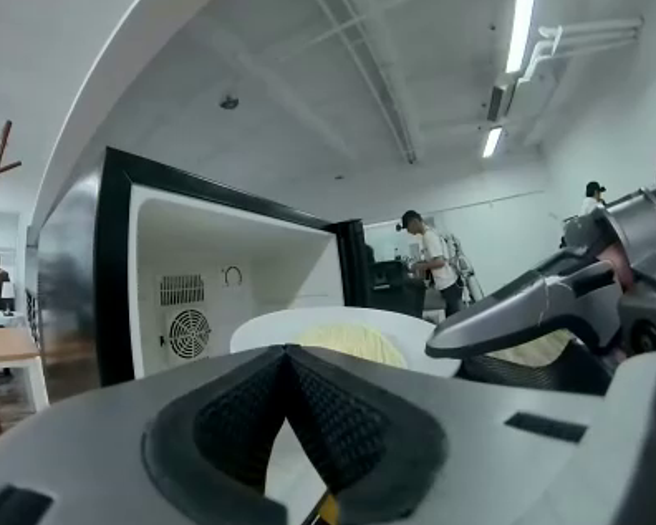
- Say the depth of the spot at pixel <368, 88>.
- That's 270.4 cm.
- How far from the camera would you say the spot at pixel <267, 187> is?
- 494.5 cm or so.
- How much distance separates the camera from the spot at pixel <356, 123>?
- Maybe 344.2 cm.
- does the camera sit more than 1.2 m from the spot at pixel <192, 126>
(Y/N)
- Y
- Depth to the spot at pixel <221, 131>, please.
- I'd say 292.7 cm.
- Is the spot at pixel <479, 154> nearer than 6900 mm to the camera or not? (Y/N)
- Y
